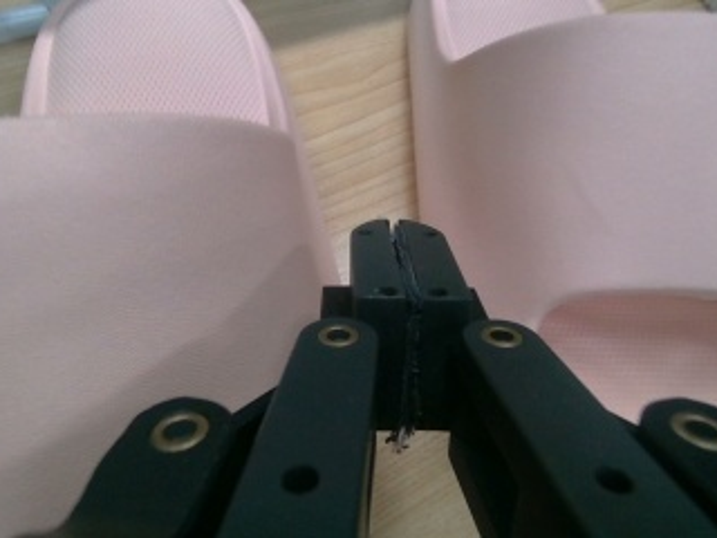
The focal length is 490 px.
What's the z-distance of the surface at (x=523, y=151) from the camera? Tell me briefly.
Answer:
Along the camera's viewing axis, the surface at (x=523, y=151) is 0.136 metres out.
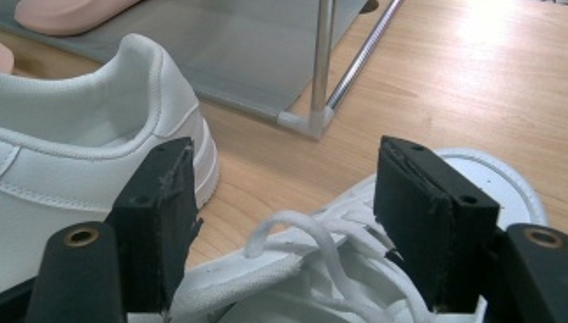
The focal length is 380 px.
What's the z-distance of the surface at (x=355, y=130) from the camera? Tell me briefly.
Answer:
Along the camera's viewing axis, the surface at (x=355, y=130) is 0.294 metres out.
